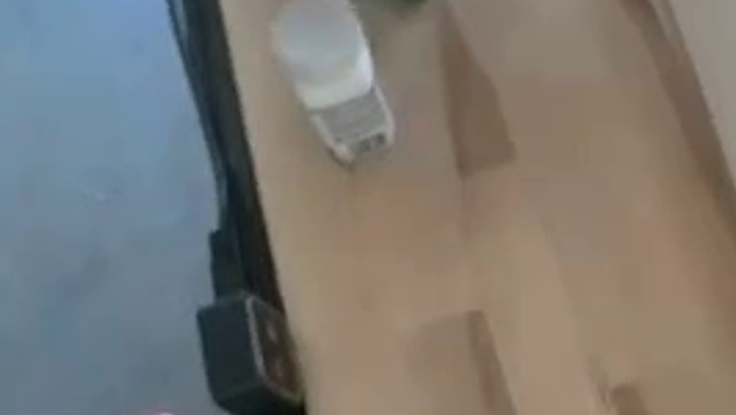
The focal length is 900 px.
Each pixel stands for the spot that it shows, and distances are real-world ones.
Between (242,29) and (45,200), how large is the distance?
44.13 inches

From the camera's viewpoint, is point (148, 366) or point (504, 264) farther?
point (148, 366)

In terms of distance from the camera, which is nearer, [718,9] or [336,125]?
[718,9]

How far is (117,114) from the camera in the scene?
1595 mm

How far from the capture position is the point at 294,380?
423mm

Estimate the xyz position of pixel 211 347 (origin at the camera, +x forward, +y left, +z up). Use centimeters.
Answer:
(39.3, 6.6, -6.1)

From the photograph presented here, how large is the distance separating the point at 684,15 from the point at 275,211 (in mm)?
228

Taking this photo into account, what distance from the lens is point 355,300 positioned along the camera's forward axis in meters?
0.45

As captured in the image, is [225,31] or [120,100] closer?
[225,31]

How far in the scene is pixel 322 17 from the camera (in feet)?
1.38

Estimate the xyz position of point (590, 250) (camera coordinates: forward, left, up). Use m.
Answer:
(0.427, -0.108, -0.021)

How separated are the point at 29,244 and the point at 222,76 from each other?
3.648 feet

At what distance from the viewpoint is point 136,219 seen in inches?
58.89

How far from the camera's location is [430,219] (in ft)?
1.49

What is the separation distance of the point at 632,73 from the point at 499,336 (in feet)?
0.52

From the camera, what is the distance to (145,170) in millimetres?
1534

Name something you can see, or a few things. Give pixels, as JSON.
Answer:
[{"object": "clear white-capped bottle", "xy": [327, 70]}]

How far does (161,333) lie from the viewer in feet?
4.59
